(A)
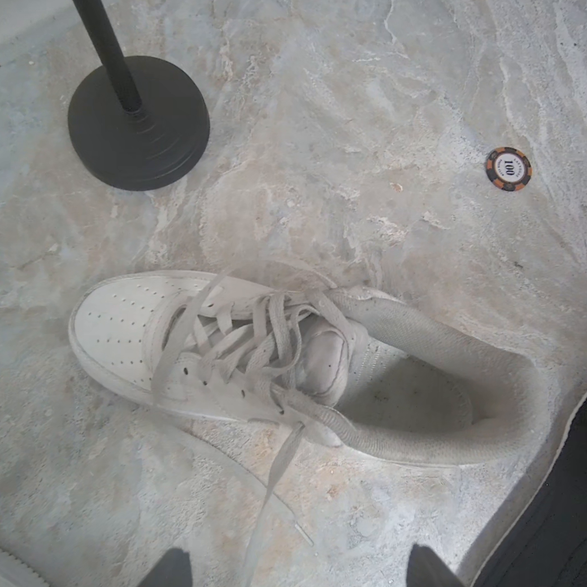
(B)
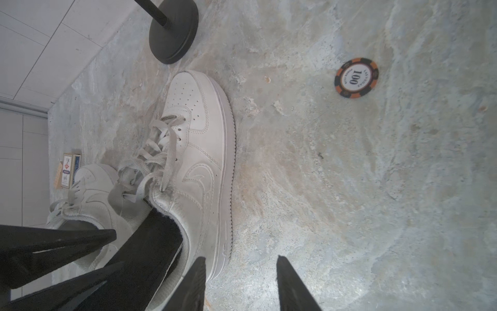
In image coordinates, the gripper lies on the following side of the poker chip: left.
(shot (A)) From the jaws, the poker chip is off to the right as seen in the photo.
